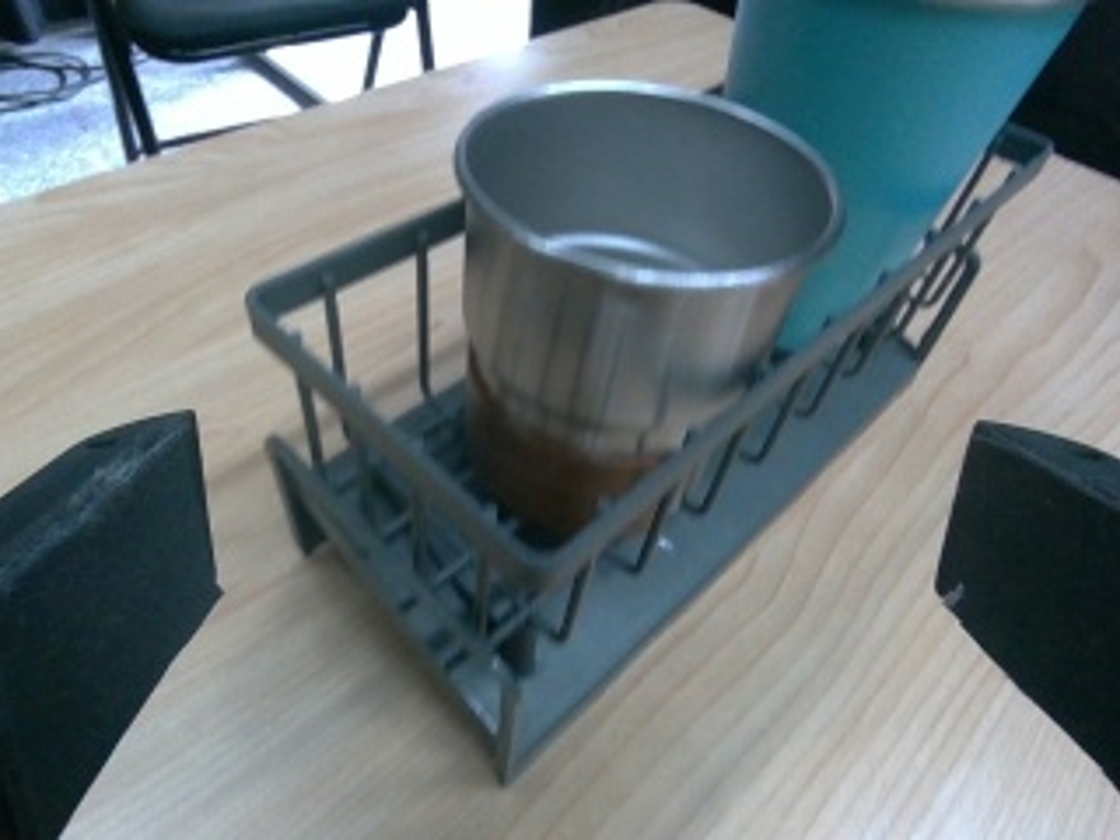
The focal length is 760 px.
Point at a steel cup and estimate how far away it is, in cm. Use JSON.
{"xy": [645, 285], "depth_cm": 12.8}
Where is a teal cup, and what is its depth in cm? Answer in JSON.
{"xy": [887, 120], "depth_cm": 17.9}
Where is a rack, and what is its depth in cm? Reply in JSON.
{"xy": [551, 677], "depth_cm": 19.8}
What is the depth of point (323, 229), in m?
0.353
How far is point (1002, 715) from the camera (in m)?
0.217
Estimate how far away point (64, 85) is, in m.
1.645
